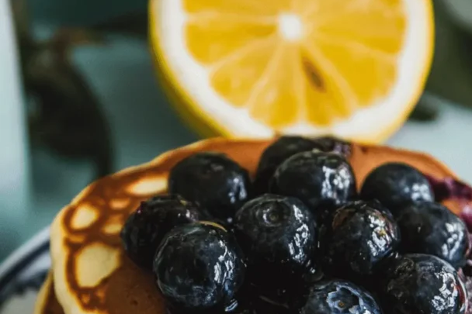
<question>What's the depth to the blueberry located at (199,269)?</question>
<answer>8.8 in</answer>
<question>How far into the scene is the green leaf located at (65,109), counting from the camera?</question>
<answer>14.1 in</answer>
